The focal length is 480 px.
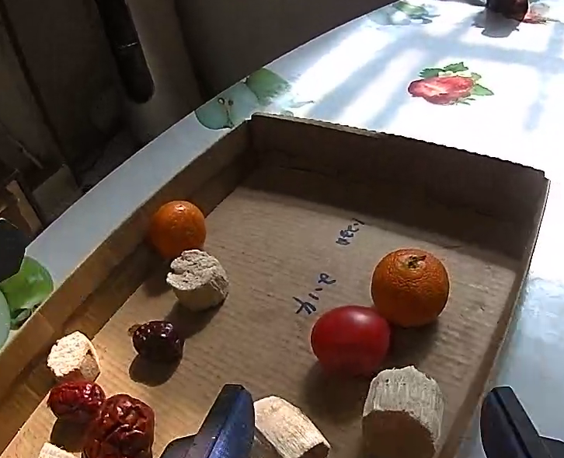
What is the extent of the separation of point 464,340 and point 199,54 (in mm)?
2061

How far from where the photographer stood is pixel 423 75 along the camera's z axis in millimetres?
406

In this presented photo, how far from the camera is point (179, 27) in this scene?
72.69 inches

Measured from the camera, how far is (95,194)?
12.58 inches

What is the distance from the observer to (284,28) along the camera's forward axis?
1643 millimetres

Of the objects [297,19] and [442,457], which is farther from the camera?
[297,19]

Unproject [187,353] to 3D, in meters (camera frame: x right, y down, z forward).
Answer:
(-0.047, 0.060, 0.226)

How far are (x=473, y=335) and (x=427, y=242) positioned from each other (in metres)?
0.06

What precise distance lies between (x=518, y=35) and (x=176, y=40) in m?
1.66

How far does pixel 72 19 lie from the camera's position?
164.8 centimetres

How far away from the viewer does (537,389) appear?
0.17m

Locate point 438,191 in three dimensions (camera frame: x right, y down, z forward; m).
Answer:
(0.088, -0.022, 0.259)

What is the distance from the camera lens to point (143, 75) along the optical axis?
1775mm

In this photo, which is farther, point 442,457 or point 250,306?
point 250,306

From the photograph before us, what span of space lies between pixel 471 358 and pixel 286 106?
273mm

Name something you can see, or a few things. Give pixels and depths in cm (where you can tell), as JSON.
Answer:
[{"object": "pale beige block", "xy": [404, 417], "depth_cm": 14.8}, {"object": "red tomato", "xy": [349, 339], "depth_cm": 18.3}, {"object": "orange", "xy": [409, 286], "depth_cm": 19.3}, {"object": "cardboard tray", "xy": [517, 239]}]

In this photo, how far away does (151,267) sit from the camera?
280 mm
